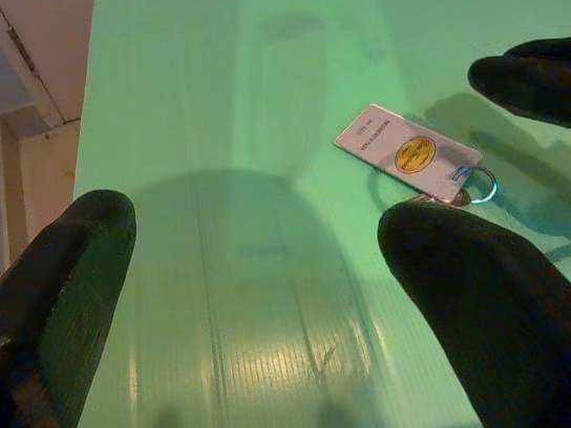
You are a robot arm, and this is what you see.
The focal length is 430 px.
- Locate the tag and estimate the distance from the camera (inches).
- (407, 151), 11.0 in
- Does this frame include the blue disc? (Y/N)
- N
